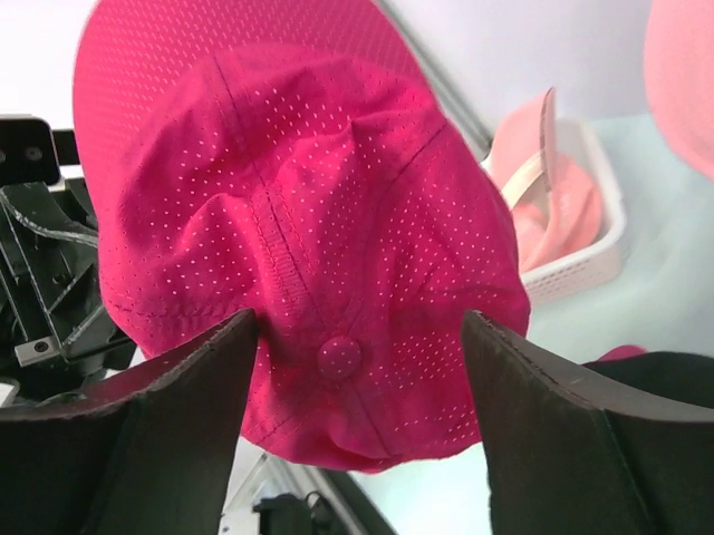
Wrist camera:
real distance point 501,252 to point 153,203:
11.8 centimetres
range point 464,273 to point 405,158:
4.4 centimetres
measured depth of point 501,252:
15.0 centimetres
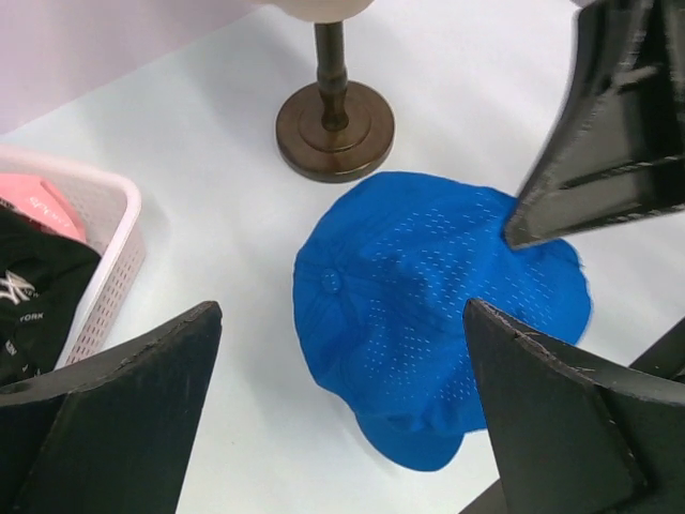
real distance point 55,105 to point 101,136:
9.2 centimetres
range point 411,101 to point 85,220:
43.9 centimetres
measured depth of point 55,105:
58.4 centimetres
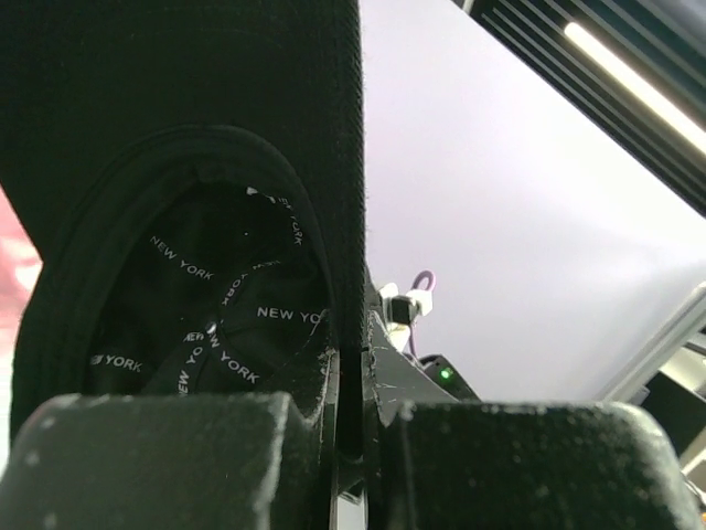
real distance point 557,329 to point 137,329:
78.4 centimetres
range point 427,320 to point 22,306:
62.7 centimetres
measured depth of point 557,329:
79.2 centimetres
